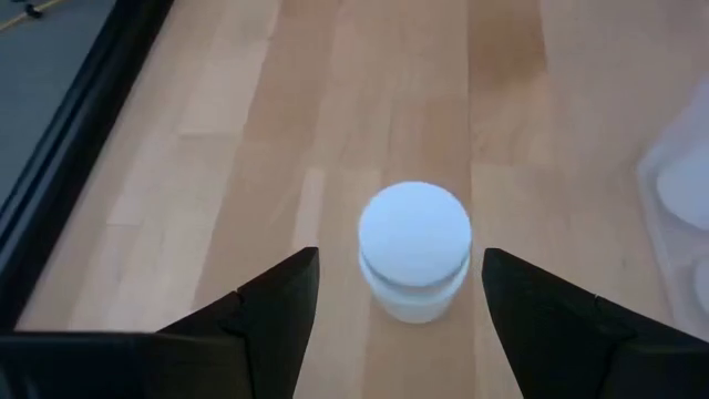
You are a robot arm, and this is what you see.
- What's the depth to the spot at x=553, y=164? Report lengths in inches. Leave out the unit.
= 7.1
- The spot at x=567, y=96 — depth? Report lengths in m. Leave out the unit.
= 0.195
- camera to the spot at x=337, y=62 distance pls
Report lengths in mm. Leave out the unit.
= 223
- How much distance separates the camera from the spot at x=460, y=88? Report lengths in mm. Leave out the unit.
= 203
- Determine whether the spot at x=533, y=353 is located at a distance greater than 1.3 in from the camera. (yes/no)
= yes
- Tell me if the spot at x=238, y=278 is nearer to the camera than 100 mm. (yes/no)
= no
